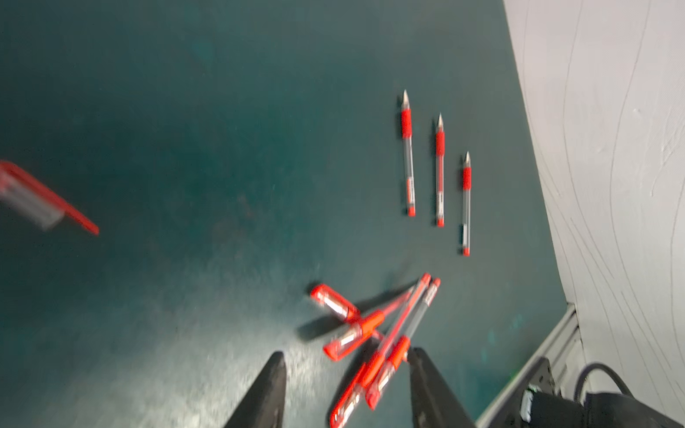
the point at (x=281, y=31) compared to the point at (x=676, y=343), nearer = the point at (x=281, y=31)
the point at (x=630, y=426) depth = 32.8 centimetres
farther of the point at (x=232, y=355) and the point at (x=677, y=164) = the point at (x=677, y=164)
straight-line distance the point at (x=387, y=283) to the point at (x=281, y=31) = 23.6 centimetres
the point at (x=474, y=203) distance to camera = 41.5 centimetres
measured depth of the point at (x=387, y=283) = 29.0 centimetres
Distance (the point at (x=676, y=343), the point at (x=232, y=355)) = 74.2 centimetres
